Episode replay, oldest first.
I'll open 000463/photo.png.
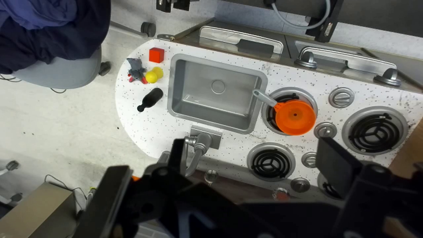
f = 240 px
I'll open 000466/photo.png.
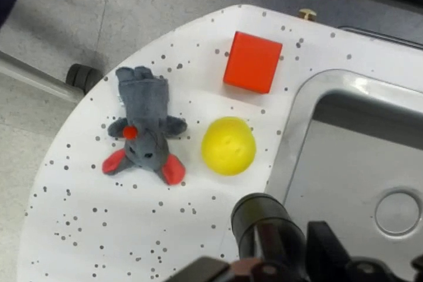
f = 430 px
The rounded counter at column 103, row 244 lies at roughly 31 cm from the camera.
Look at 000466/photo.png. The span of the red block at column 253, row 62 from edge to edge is 3 cm.
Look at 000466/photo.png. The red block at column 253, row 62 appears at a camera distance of 25 cm.
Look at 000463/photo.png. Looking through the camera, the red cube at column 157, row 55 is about 60 cm away.
